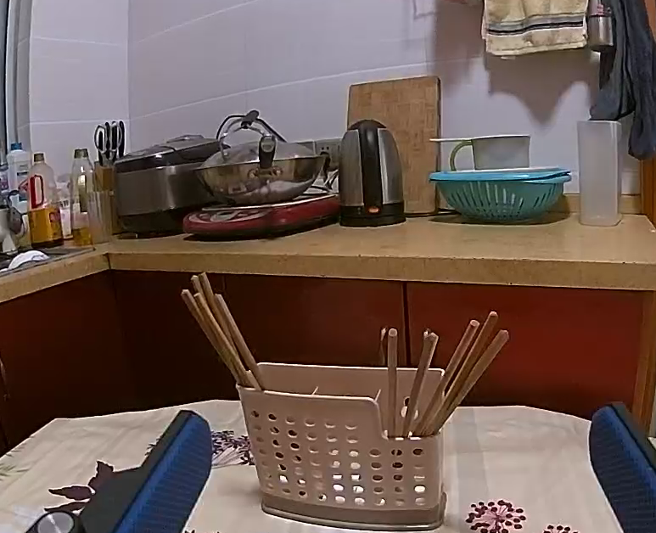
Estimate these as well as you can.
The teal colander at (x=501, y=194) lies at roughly 983 mm from the camera.
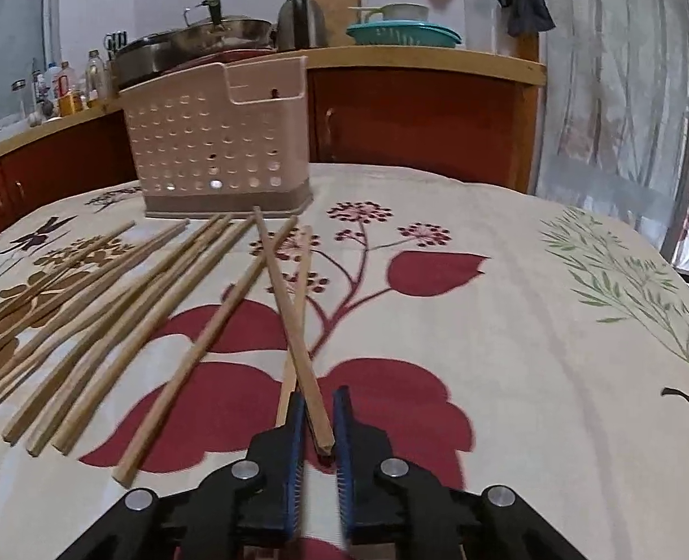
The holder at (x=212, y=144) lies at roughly 274 mm from the camera.
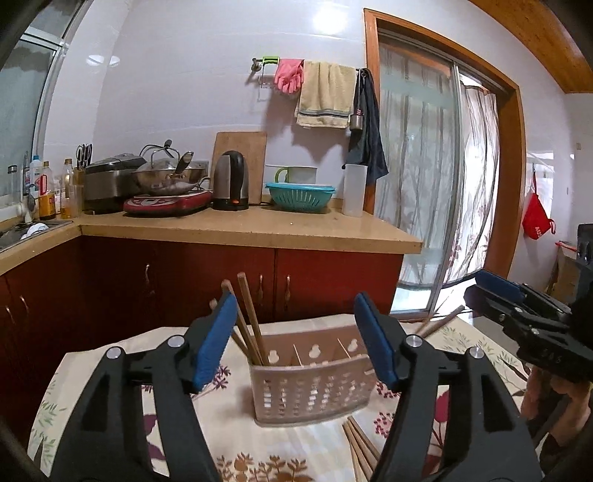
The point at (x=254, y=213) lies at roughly 828 mm from the camera.
